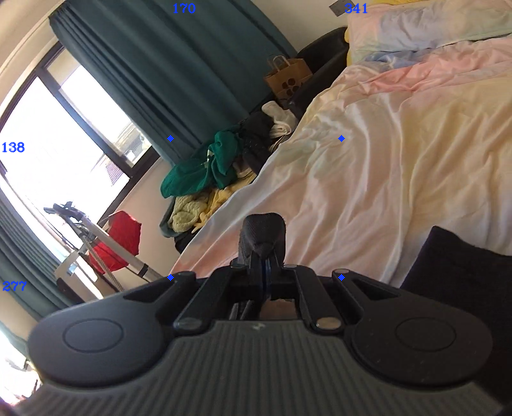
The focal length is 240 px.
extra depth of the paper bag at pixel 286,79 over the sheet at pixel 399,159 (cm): 110.9
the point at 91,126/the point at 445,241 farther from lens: point at 91,126
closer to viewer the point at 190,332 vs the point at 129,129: point at 190,332
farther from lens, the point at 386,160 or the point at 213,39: point at 213,39
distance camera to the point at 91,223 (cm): 91.9
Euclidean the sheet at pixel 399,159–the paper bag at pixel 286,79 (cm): 132.0
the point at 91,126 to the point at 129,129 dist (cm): 32.0
